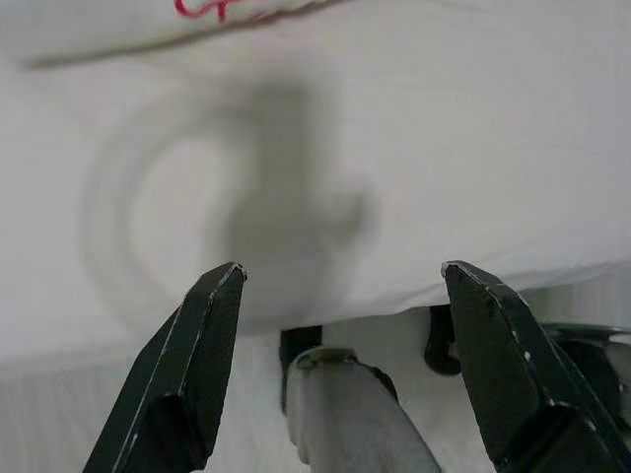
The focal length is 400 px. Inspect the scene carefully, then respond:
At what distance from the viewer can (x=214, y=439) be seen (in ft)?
0.264

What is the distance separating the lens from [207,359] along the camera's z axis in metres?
0.080

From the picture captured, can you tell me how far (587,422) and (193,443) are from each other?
0.222ft

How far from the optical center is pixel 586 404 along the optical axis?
0.064m

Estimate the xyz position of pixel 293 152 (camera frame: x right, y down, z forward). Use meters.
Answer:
(-0.017, -0.058, 0.285)

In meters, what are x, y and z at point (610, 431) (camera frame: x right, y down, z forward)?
(0.045, 0.030, 0.061)

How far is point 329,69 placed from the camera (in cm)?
29.4

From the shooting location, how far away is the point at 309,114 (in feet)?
0.949

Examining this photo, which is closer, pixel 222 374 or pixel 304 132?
pixel 222 374

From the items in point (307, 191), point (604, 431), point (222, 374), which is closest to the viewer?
point (604, 431)

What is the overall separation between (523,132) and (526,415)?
0.301 m

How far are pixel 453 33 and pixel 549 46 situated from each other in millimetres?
82

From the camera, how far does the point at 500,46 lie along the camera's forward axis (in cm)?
31.3

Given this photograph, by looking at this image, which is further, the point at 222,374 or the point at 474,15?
the point at 474,15

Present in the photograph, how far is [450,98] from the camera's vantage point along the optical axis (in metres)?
0.309

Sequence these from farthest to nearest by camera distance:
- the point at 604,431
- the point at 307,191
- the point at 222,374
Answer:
1. the point at 307,191
2. the point at 222,374
3. the point at 604,431

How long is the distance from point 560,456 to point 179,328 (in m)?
0.072

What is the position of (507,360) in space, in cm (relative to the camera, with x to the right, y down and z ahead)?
(3.7, 2.5, 7.8)

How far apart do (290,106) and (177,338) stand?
237 mm

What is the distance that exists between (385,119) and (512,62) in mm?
116

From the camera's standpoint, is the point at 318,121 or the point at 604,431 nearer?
the point at 604,431

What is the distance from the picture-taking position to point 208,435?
0.078m

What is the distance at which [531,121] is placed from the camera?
1.045ft
